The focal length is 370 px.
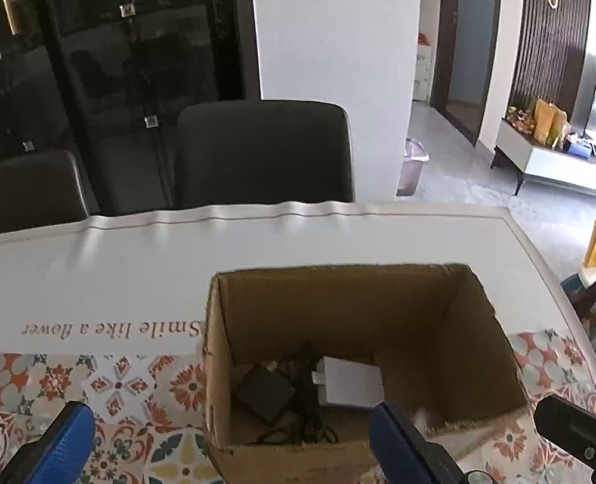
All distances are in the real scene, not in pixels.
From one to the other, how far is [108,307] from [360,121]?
1.25 meters

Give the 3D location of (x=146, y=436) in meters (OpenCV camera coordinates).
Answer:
(-0.155, 0.203, 0.321)

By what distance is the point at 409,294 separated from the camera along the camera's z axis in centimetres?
33.0

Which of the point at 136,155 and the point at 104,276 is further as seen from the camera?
the point at 136,155

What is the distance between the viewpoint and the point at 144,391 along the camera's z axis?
36.3cm

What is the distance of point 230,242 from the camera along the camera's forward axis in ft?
1.83

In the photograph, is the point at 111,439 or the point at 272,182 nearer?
the point at 111,439

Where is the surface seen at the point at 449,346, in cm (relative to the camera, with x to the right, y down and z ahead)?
(16.1, 10.0, 34.8)

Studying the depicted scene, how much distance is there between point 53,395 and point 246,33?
1234 millimetres

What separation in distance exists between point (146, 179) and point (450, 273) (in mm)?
1562

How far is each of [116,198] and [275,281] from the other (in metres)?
1.60

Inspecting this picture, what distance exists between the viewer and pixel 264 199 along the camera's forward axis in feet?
2.58

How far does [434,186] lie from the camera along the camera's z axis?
2.16 metres

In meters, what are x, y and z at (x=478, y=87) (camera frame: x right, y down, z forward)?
(1.675, -1.445, 2.843)

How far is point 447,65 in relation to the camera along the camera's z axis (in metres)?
3.09

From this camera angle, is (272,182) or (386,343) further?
(272,182)

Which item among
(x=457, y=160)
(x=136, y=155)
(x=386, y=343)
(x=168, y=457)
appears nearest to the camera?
(x=168, y=457)

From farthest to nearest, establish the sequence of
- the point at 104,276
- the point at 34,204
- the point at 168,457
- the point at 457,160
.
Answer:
the point at 457,160
the point at 34,204
the point at 104,276
the point at 168,457

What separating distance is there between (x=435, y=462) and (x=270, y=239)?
502mm

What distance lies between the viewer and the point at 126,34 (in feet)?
3.79

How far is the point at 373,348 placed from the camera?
386mm

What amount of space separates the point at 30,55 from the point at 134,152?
27.13 inches

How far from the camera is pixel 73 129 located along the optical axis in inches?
53.46
